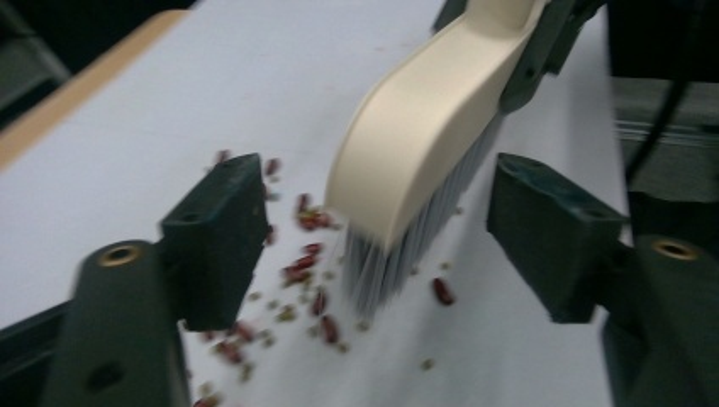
Quick one: the spot at pixel (x=73, y=223) nearer the lens than the spot at pixel (x=270, y=375)?
Answer:
no
Quick one: the spot at pixel (x=217, y=126) nearer the lens than the spot at pixel (x=502, y=190)?
Answer:
no
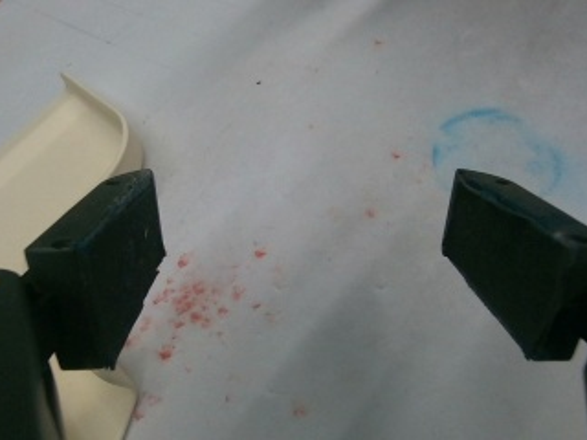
Quick one: the spot at pixel (x=499, y=274) nearer the lens than the spot at pixel (x=184, y=81)?
Answer:
yes
Quick one: the spot at pixel (x=411, y=233) nearer the lens than the spot at pixel (x=151, y=81)?
Answer:
yes
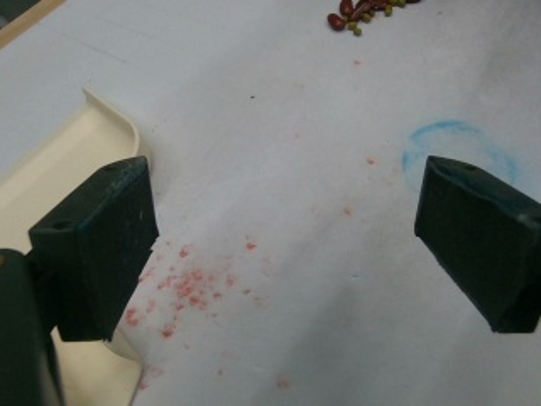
Quick one: the spot at pixel (x=306, y=345) nearer the lens than the spot at pixel (x=122, y=90)?
Answer:
yes
Quick one: the spot at pixel (x=372, y=168) nearer the lens than the spot at pixel (x=384, y=354)?
Answer:
no
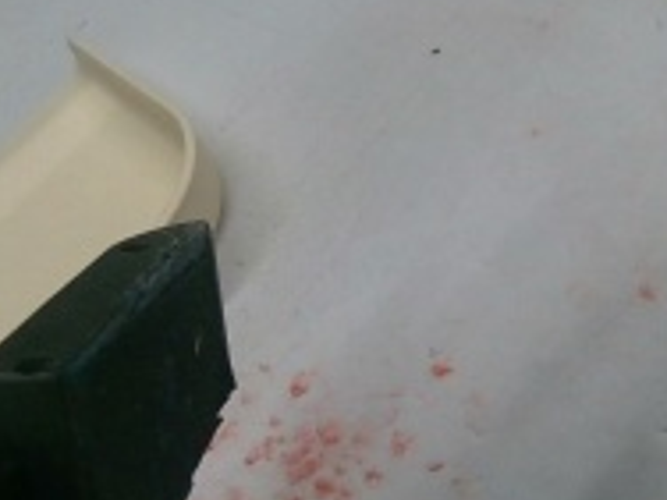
Quick one: the spot at pixel (x=587, y=129) nearer the lens than the spot at pixel (x=331, y=51)?
Answer:
yes
Quick one: the spot at pixel (x=587, y=459) nearer the lens than the spot at pixel (x=136, y=455)?
Answer:
no
